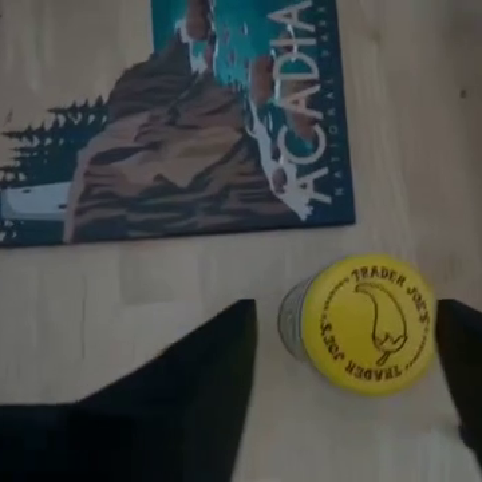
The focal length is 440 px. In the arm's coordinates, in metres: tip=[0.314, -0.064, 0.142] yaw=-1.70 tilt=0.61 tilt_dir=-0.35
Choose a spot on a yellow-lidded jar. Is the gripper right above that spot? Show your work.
Yellow-lidded jar: at (372, 323)
Spot straight below the gripper: (323, 323)
Offset right in the image ≈ 0.017 m
Offset up in the image ≈ 0.000 m
Image right, in the arm's axes = (cos(yaw), sin(yaw)) = (cos(-1.70), sin(-1.70)) = (-0.129, -0.992)
Image up, in the arm's axes = (-sin(yaw), cos(yaw)) = (0.992, -0.129)
Move = offset right · image right + offset up · image up = 0.017 · (-0.129, -0.992) + 0.000 · (0.992, -0.129) = (-0.002, -0.017) m
Target = tip + move = (0.314, -0.064) + (-0.002, -0.017) = (0.312, -0.081) m
Length of the move = √((-0.002)² + (-0.017)²) = 0.017 m
Lined up (within 0.02 m)? 0.017 < 0.02, so yes
